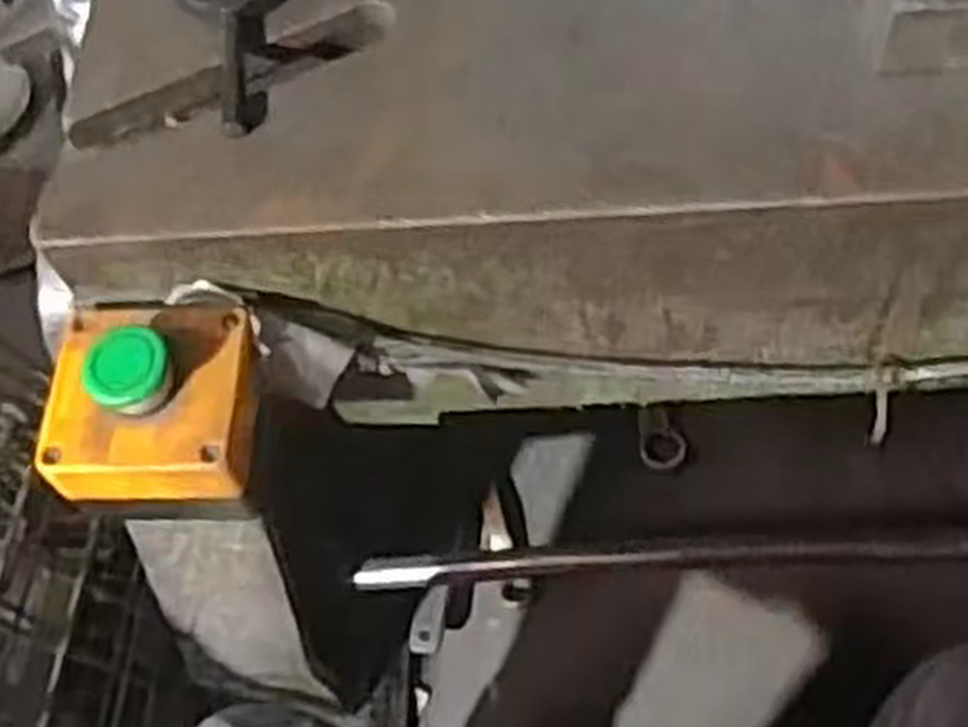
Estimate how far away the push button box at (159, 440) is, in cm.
48.7
